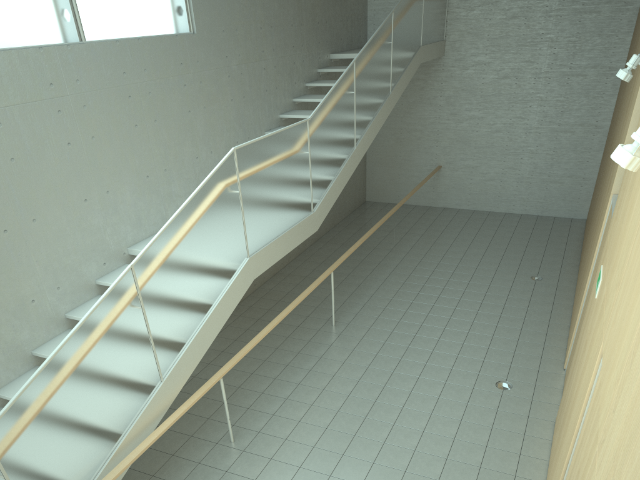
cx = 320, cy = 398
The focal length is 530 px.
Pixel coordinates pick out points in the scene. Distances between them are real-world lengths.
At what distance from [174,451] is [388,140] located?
8.97 metres

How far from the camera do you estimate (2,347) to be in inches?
187

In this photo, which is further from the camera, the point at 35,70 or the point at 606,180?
the point at 606,180

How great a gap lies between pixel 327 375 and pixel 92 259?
289 centimetres

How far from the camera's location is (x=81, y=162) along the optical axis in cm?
510

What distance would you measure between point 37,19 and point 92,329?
2935mm

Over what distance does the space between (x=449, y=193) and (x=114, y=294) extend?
952cm

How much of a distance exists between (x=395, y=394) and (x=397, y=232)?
5474 mm

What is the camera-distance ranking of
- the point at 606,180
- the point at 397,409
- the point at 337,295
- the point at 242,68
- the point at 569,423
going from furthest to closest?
the point at 337,295, the point at 242,68, the point at 606,180, the point at 397,409, the point at 569,423

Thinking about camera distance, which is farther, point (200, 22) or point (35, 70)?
point (200, 22)

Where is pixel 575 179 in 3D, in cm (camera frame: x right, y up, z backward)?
(498, 427, -1035)

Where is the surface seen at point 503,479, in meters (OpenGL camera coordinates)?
(1.71, -0.75, -4.95)

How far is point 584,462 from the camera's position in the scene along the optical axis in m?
2.84

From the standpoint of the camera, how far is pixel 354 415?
583 centimetres

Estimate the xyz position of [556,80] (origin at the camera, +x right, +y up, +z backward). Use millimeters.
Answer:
(4280, 5764, -9606)

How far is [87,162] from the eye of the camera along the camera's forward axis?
5.17m

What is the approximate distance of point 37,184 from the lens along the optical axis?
4732mm

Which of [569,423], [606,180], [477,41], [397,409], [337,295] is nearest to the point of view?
[569,423]

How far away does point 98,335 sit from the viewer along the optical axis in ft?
12.2

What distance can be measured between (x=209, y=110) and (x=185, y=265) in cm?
333

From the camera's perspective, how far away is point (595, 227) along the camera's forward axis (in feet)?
21.6

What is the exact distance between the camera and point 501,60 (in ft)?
32.1
